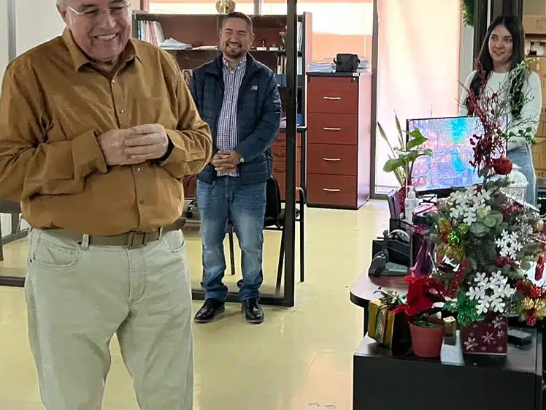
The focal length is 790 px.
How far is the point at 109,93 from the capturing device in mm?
2240

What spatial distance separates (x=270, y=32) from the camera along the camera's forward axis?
7.11 metres

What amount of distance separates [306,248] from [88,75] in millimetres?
4122

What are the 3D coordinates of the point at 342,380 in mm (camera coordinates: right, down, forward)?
(333, 823, 3821)

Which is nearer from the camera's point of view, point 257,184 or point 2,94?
point 2,94

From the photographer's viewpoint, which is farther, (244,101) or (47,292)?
(244,101)

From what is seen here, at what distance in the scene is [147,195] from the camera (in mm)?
2203

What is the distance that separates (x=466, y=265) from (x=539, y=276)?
1.22 ft

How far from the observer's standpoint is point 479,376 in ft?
6.50

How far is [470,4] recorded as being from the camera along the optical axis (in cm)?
538

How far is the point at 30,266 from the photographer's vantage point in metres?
2.27

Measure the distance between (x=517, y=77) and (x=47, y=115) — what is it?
2.30 meters

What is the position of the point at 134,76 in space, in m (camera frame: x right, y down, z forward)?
(-0.40, -0.37, 2.30)

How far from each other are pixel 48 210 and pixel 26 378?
78.3 inches

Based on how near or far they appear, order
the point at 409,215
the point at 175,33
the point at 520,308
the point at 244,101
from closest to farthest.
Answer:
the point at 520,308
the point at 409,215
the point at 244,101
the point at 175,33

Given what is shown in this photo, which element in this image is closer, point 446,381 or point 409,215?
point 446,381

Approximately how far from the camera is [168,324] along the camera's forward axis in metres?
2.33

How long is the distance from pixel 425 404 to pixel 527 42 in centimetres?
473

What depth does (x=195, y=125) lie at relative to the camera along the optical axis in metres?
2.42

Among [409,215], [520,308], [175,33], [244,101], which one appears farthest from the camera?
[175,33]

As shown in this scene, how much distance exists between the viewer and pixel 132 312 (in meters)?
2.30

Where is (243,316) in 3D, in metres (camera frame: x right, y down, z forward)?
(-0.17, 0.65, 4.76)

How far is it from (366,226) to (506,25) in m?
3.12
